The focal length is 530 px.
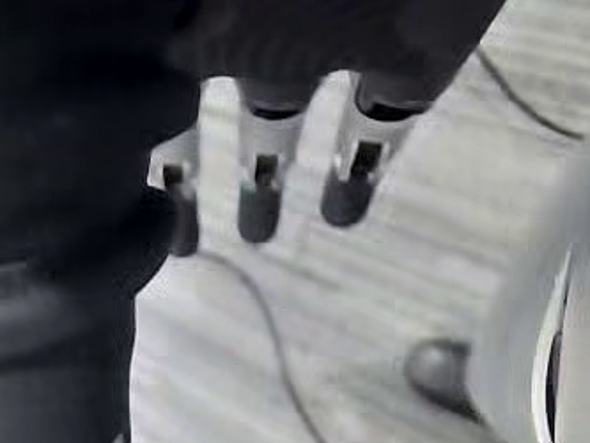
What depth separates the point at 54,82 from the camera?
0.049 metres

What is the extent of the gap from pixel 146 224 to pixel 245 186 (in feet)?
0.434

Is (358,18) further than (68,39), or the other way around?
(358,18)

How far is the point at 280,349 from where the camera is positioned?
2.139 ft

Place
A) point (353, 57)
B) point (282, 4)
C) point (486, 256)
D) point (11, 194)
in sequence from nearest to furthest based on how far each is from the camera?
point (11, 194) → point (282, 4) → point (353, 57) → point (486, 256)

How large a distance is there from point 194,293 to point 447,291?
0.312 meters

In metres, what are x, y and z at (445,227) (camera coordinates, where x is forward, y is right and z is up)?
(0.627, 0.163, -0.010)

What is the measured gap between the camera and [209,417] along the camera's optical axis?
2.168 feet

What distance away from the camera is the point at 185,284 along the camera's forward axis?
0.710 meters

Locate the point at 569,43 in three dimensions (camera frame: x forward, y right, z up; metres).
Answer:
(0.629, 0.276, 0.177)

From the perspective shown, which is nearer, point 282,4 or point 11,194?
point 11,194

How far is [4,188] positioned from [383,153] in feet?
0.477

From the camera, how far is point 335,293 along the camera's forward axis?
2.126 ft

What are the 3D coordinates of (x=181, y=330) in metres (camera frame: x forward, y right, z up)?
(0.698, -0.150, -0.146)

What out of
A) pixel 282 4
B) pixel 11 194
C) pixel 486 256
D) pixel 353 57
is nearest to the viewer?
pixel 11 194

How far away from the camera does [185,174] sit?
0.525ft

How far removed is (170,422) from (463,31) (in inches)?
26.31

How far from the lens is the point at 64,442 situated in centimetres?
5.7

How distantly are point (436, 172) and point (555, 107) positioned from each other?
0.126 m

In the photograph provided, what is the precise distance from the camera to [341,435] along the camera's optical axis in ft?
2.001

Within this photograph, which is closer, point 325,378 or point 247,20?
point 247,20

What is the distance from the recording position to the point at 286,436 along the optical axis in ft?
2.059

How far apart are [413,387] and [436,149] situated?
0.266 metres
